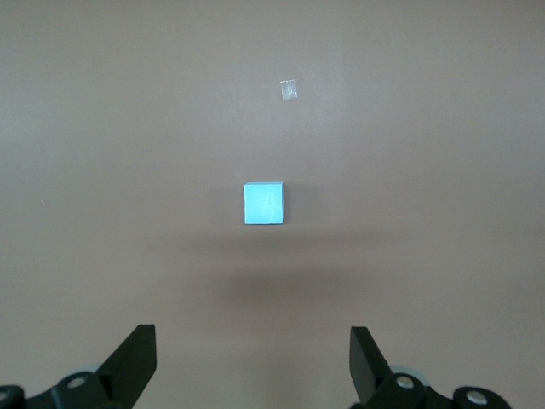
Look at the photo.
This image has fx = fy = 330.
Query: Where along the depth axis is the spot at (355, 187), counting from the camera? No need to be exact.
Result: ~55cm
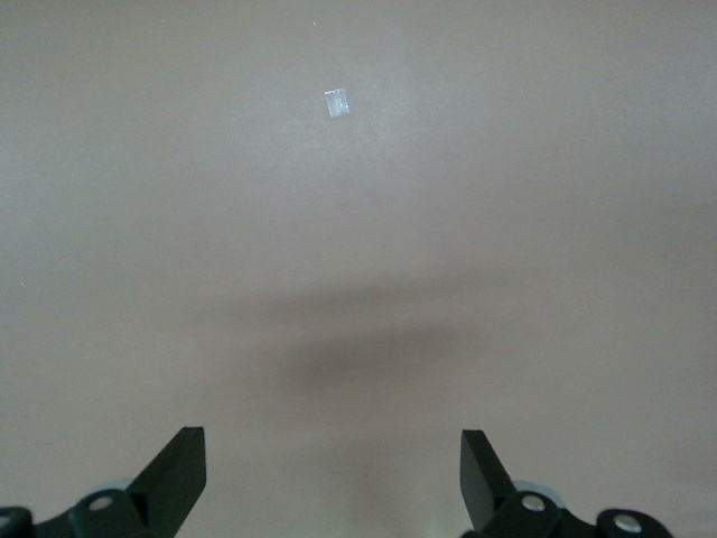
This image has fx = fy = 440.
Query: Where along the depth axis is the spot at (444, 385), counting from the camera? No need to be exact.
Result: ~58cm
